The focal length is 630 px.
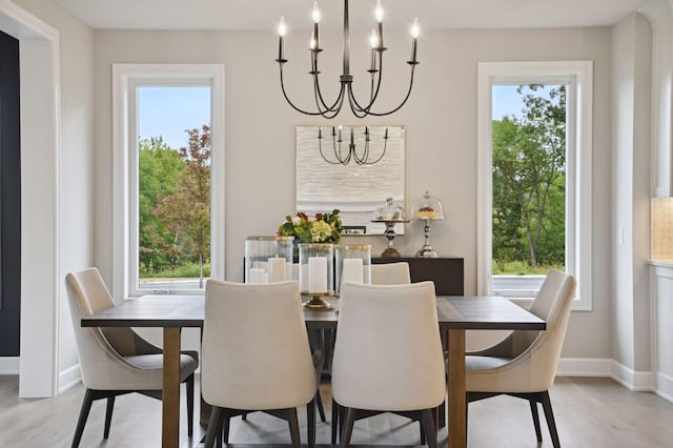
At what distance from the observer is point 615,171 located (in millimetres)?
4754

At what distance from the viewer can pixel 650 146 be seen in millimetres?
4457

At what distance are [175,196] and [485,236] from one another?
2495 millimetres

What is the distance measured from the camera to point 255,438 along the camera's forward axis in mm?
3473

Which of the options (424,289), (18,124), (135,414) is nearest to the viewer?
(424,289)

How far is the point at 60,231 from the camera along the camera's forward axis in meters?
4.34

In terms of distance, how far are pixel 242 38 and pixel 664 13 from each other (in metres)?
3.03

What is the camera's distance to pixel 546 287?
11.6ft

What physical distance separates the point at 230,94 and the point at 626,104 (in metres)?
2.96

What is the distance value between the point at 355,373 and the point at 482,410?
160cm

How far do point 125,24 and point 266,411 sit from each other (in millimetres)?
3338

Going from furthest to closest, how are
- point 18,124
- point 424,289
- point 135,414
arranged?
point 18,124
point 135,414
point 424,289

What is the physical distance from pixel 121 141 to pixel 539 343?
352 centimetres

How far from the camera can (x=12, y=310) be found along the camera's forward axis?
4.82m

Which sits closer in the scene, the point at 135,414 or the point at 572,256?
the point at 135,414

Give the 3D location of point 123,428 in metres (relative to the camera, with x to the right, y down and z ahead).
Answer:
(-1.21, 1.16, 3.58)

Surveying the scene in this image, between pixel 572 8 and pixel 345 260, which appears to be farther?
pixel 572 8

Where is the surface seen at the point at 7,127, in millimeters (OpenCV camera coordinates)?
(-2486, -728, 4777)

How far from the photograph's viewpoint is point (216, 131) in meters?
4.95

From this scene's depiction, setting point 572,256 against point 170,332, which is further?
point 572,256

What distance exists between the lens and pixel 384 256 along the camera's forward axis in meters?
4.72

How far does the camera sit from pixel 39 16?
4102mm

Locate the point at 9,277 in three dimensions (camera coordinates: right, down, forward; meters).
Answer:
(-2.48, 0.40, 4.80)
